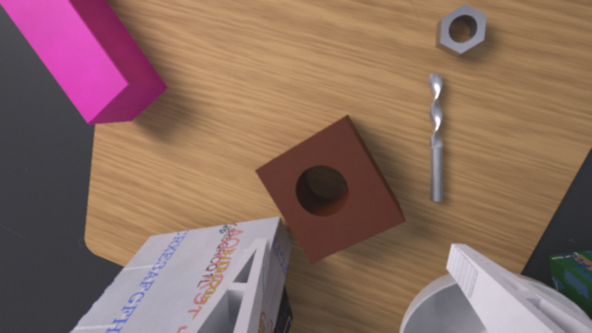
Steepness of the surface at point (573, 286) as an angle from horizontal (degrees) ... 90
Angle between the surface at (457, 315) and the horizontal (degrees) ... 0
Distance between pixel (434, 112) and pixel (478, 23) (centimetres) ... 5.9
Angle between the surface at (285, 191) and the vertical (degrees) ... 90
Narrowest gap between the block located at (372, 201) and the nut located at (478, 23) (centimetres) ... 7.4
